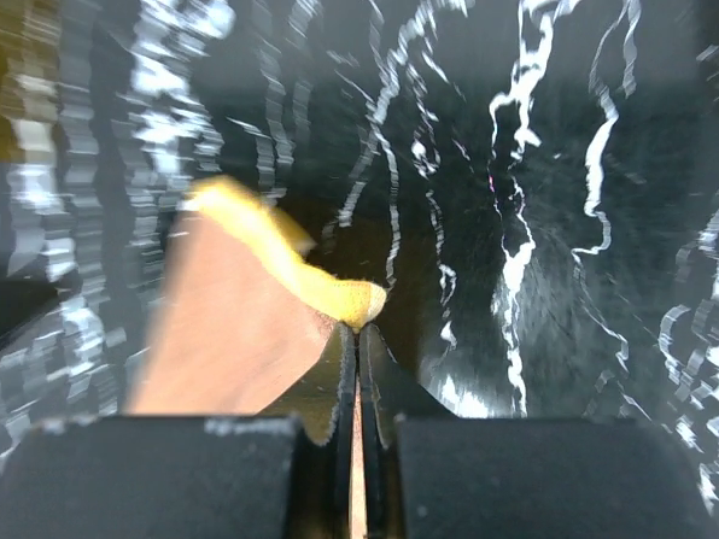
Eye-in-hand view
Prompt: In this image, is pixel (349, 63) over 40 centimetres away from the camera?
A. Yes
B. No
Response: B

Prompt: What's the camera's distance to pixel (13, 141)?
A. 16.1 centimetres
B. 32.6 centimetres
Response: B

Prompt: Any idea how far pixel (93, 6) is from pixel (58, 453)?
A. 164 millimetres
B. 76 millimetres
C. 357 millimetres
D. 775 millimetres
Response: C

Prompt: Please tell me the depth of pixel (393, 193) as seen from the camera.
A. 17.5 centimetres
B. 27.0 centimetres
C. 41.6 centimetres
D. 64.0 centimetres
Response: B

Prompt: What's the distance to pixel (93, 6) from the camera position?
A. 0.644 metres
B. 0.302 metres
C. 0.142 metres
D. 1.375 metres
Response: B

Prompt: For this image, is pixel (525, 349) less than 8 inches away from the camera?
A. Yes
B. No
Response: B

